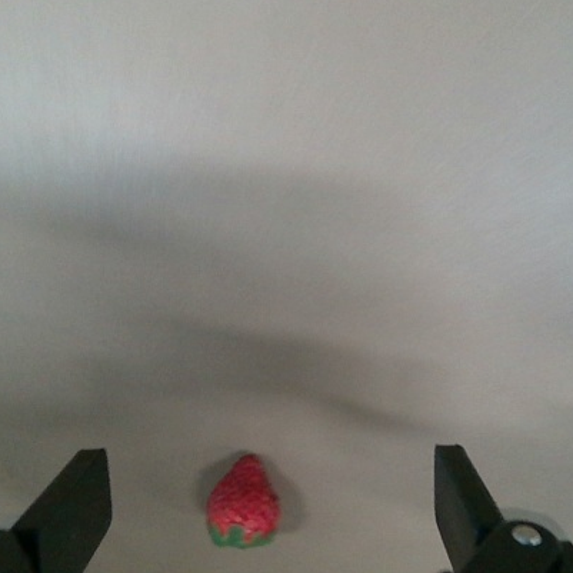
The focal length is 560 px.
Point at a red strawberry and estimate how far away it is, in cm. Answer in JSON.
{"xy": [243, 507], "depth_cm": 24.2}
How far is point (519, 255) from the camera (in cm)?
22.3
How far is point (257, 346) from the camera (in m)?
0.244
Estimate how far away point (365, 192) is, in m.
0.231
